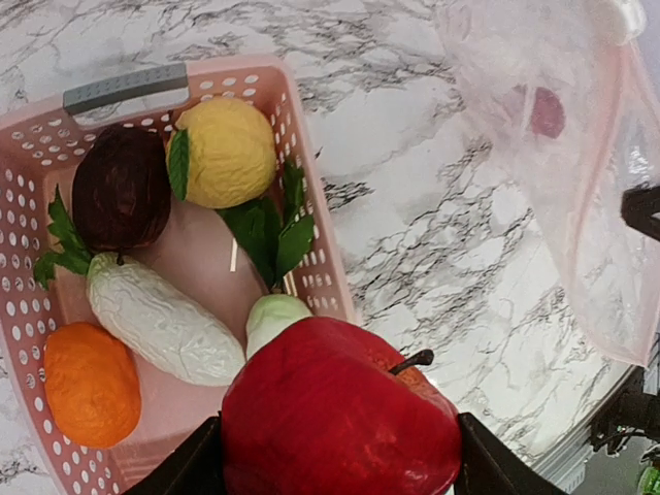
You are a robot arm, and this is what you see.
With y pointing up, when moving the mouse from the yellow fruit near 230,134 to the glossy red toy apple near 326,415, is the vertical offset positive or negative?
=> negative
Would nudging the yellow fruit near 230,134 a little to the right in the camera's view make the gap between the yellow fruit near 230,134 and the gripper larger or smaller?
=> smaller
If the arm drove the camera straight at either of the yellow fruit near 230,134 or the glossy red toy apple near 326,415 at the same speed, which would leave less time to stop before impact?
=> the glossy red toy apple
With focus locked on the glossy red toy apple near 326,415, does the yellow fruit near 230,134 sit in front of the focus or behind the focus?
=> behind the focus
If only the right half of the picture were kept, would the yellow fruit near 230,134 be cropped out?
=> yes
